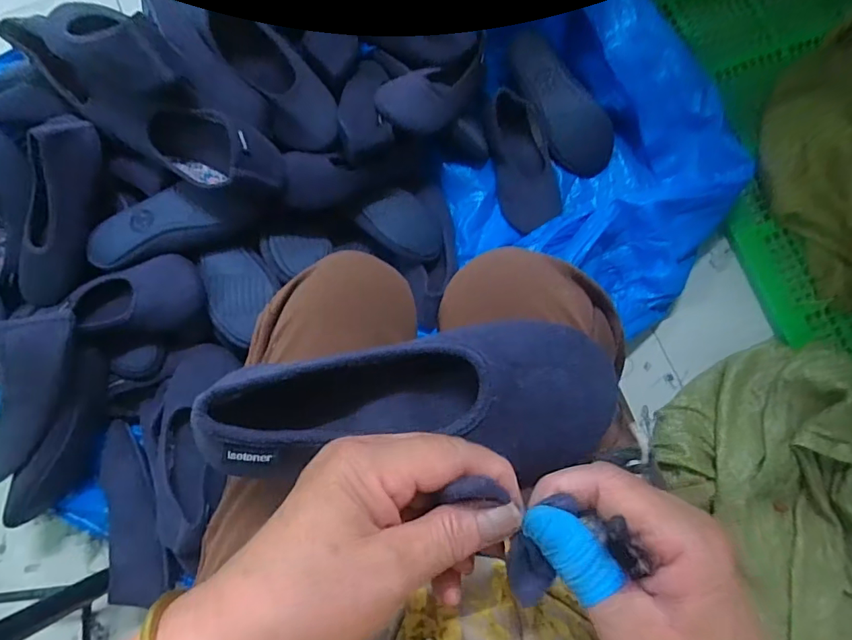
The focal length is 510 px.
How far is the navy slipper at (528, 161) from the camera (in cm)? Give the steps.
Edge pixels: (502, 88), (537, 228)
Actual span across the line of sight ~ 23.5 cm
Span in the image = sqrt((537 - 502)**2 + (228 - 88)**2) = 144 px
Depth = focal length * actual span / span in the image = 510 * 23.5 / 144 = 83.2 cm
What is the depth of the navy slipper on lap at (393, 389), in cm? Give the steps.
Edge pixels: (192, 405), (618, 402)
Actual span across the line of sight ~ 25.5 cm
Span in the image = sqrt((618 - 192)**2 + (405 - 402)**2) = 426 px
Depth = focal length * actual span / span in the image = 510 * 25.5 / 426 = 30.5 cm
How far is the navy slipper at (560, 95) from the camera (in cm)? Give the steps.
Edge pixels: (527, 30), (598, 174)
Actual span across the line of sight ~ 26.4 cm
Span in the image = sqrt((598 - 527)**2 + (174 - 30)**2) = 161 px
Depth = focal length * actual span / span in the image = 510 * 26.4 / 161 = 83.6 cm
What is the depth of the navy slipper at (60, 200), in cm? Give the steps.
Edge pixels: (67, 115), (54, 304)
Actual span across the line of sight ~ 25.9 cm
Span in the image = sqrt((67 - 54)**2 + (304 - 115)**2) = 189 px
Depth = focal length * actual span / span in the image = 510 * 25.9 / 189 = 69.9 cm
